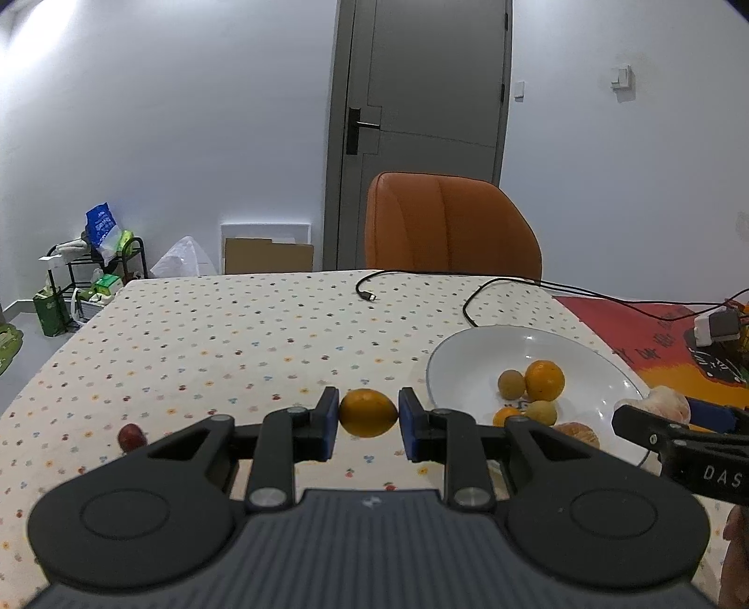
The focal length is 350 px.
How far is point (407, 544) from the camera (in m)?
0.047
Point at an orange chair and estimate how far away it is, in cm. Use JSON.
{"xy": [449, 219], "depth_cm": 73.0}
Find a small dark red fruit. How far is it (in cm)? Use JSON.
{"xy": [131, 435], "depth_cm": 19.3}
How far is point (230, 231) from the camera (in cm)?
158.4
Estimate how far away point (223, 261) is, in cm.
161.7
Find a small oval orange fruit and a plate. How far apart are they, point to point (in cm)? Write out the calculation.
Small oval orange fruit: pixel (368, 412), depth ≈ 13.2 cm
Plate: pixel (468, 355), depth ≈ 31.0 cm
Difference across the image ≈ 9.0 cm
Depth difference = 31.0 - 13.2 = 17.8 cm
Straight-line distance = sqrt(difference across the image^2 + depth difference^2) = sqrt(9.0^2 + 17.8^2) = 19.9 cm
